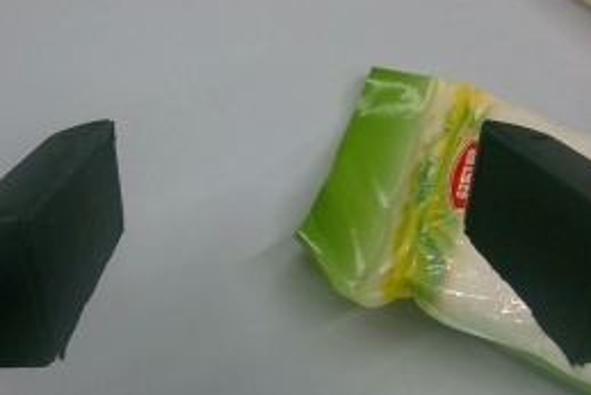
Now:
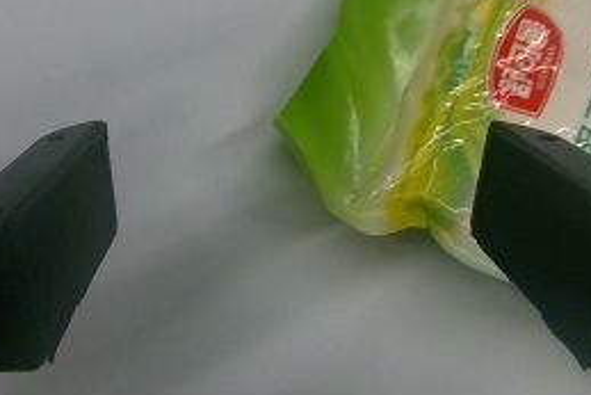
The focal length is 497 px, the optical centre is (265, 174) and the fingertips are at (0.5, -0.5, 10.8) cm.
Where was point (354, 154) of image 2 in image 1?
[356, 252]
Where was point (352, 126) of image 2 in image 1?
[352, 233]
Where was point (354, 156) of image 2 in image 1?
[356, 254]
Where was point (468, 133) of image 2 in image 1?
[436, 231]
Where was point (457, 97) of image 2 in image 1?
[425, 207]
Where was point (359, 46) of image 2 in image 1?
[351, 179]
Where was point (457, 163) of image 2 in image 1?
[431, 252]
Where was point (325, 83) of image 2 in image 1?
[328, 206]
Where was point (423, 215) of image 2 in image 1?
[410, 291]
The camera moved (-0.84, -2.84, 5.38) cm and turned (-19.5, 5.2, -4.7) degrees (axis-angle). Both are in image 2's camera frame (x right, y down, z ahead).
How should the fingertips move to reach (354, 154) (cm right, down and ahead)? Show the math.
In image 1: (356, 252)
Lens distortion: small
Corrected for the turn = (356, 252) rotated by (19.5, -5.2, 4.7) degrees = (310, 87)
Shift in y = 87 - 154 = -67 px
Pixels from centre = 87 - 174 = -87 px
Depth = (focal length * move down - pixels from centre * move ahead) / shift = (497 * (-2.84) - (-87) * 5.38) / (-67) = (-1411.48 - (-468.06)) / (-67) = -943.42 / (-67) = 14.1 cm
Right of the camera = (x - centre x) * depth / focal length = (354 - 265) * 14.1 / 497 = 2.5 cm
Down from the camera = (y - centre y) * depth / focal length = (154 - 174) * 14.1 / 497 = -0.6 cm
From the fingertips = (right, down, depth) - fingertips = (2.5, -0.6, 14.1) - (0.5, -0.5, 10.8) = (2.0, -0.1, 3.3) cm
Is that point where the fingertips would close? no
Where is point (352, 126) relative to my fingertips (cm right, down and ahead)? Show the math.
In image 1: (352, 233)
Lens distortion: small
Corrected for the turn = (352, 233) rotated by (19.5, -5.2, 4.7) degrees = (309, 67)
Shift in y = 67 - 126 = -59 px
Pixels from centre = 67 - 174 = -107 px
Depth = (focal length * move down - pixels from centre * move ahead) / shift = (497 * (-2.84) - (-107) * 5.38) / (-59) = (-1411.48 - (-575.66)) / (-59) = -835.82 / (-59) = 14.2 cm
Right of the camera = (x - centre x) * depth / focal length = (352 - 265) * 14.2 / 497 = 2.5 cm
Down from the camera = (y - centre y) * depth / focal length = (126 - 174) * 14.2 / 497 = -1.4 cm
From the fingertips = (right, down, depth) - fingertips = (2.5, -1.4, 14.2) - (0.5, -0.5, 10.8) = (2.0, -0.9, 3.4) cm
Is that point where the fingertips would close? no
